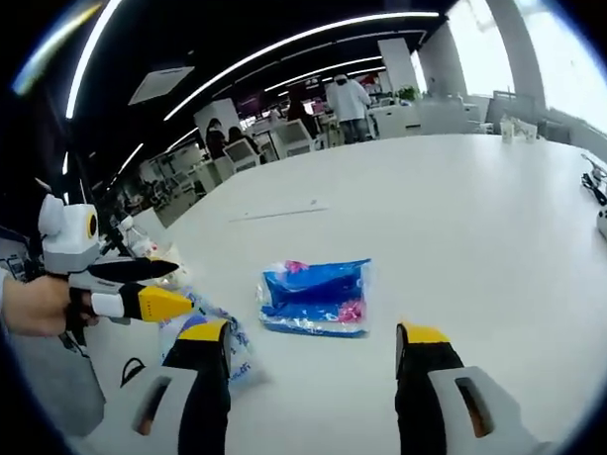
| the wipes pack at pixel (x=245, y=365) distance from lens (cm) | 18.2 |
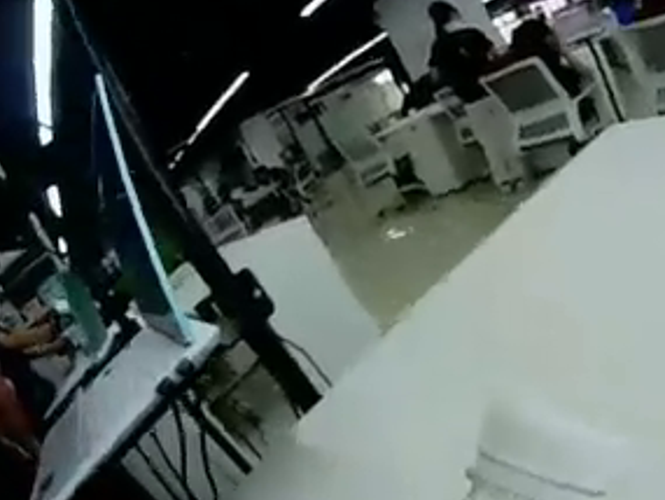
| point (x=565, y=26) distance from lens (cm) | 297.8 |
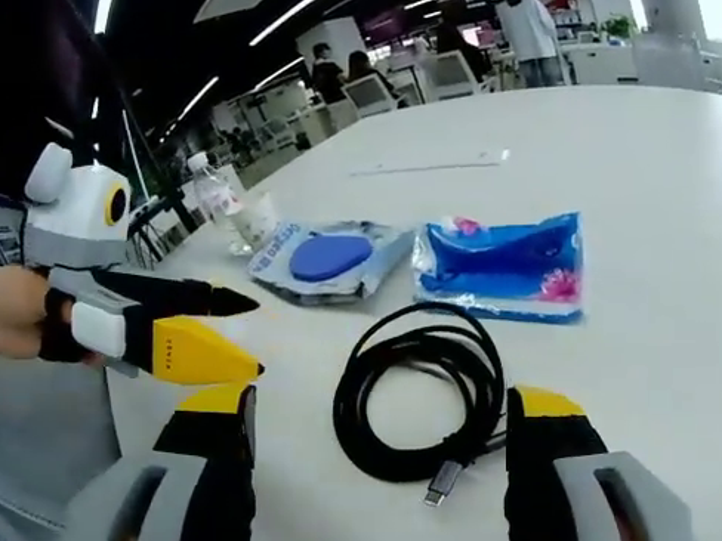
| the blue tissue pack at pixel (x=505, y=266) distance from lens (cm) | 22.0 |
